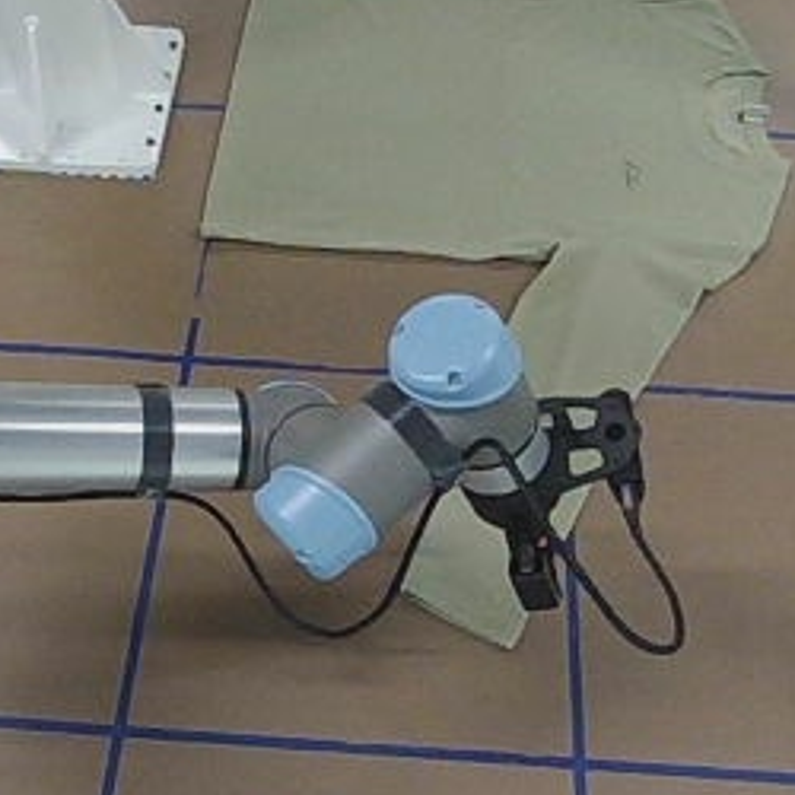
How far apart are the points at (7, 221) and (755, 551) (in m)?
0.896
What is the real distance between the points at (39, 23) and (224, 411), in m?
0.701
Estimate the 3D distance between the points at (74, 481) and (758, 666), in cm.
64.2
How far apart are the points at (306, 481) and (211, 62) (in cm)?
96.5
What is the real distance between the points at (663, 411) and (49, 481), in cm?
68.4
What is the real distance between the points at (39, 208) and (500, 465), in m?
0.813
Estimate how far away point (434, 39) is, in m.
1.557
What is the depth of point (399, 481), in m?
0.715
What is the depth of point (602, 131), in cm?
145.4
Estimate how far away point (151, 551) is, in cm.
112.3
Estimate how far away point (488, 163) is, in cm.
142.4
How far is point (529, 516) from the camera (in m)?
0.842
